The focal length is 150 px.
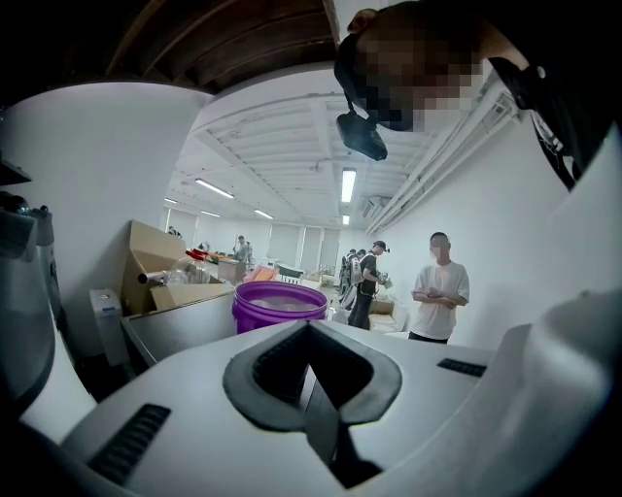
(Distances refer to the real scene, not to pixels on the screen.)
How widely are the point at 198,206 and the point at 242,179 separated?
221.7cm

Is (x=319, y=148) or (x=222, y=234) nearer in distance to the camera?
(x=319, y=148)

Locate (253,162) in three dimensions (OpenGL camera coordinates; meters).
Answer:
(-1.007, 1.604, -2.395)

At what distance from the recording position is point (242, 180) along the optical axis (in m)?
3.057

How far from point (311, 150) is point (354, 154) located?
24.95 inches

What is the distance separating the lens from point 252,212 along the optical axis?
435.5 cm

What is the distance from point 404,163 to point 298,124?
1.587 m

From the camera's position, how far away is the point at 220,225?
474.7cm

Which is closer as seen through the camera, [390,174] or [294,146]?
[294,146]

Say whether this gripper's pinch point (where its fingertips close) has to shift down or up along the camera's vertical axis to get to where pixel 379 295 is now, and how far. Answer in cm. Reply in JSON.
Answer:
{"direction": "down", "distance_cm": 95.7}

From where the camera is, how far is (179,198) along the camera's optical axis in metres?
3.734

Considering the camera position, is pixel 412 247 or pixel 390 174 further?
pixel 412 247

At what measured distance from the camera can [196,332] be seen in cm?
33.2

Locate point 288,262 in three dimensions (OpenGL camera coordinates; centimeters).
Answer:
(-63.6, -43.5, -470.3)

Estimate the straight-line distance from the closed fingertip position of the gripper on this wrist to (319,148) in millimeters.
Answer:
2322

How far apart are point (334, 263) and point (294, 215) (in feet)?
6.584

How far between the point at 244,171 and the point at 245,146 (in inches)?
27.04

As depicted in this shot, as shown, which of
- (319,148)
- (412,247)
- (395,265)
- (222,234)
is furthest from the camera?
(222,234)

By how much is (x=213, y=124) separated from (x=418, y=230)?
11.095 feet

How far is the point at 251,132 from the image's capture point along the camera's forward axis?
162.7 centimetres

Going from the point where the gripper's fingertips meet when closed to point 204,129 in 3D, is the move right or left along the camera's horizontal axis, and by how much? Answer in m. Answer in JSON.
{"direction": "left", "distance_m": 1.223}

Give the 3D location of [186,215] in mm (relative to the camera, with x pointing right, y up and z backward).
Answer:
(-4339, 1224, -4302)

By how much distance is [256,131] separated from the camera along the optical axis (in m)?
1.611

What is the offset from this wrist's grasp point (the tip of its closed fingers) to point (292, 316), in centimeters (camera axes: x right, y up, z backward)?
(-2.8, -3.3, -6.6)

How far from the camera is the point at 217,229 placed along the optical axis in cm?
476.0

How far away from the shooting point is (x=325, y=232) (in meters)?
4.665

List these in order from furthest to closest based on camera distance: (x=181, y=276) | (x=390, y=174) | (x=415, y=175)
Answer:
(x=390, y=174) > (x=415, y=175) > (x=181, y=276)
